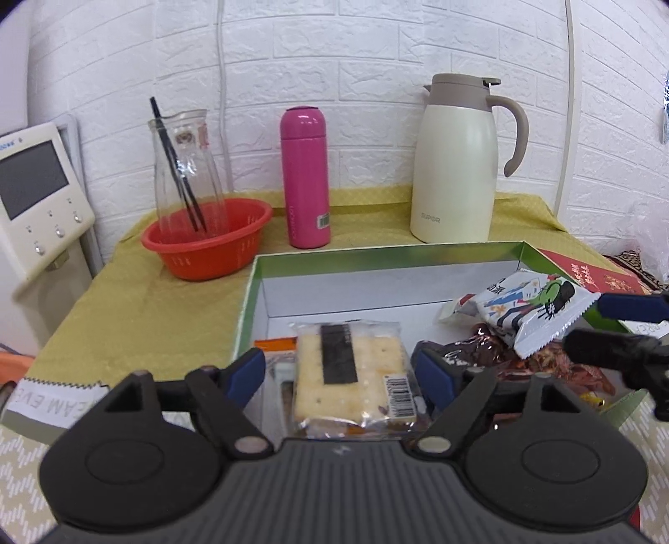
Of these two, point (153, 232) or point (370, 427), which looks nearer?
point (370, 427)

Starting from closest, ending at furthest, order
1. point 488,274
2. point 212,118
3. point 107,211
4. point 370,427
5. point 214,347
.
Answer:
1. point 370,427
2. point 214,347
3. point 488,274
4. point 212,118
5. point 107,211

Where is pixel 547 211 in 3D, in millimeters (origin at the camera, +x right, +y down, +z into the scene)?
(405, -133, 521)

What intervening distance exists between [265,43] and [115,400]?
49.3 centimetres

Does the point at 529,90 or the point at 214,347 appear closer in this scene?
the point at 214,347

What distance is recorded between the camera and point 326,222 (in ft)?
1.439

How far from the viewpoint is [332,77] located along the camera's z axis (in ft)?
1.337

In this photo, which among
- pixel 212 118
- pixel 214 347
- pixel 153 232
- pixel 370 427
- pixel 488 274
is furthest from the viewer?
pixel 212 118

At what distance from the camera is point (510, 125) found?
47.3 cm

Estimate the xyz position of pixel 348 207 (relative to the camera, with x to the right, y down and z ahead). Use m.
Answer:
(0.006, -0.116, 0.504)

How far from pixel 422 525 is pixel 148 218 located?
0.572 m

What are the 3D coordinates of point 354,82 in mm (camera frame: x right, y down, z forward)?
(15, -302, 416)

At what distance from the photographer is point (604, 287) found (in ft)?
1.100

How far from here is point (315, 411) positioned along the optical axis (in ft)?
0.440

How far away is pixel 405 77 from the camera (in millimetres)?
418

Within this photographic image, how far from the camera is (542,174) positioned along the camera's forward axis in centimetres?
52.9

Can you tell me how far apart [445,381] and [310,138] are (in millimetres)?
355

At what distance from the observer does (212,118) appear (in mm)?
409

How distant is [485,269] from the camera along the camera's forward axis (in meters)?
0.304

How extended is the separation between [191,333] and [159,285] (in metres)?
0.126

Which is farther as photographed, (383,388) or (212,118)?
(212,118)

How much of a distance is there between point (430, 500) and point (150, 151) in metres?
0.558

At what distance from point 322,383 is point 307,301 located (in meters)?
0.152
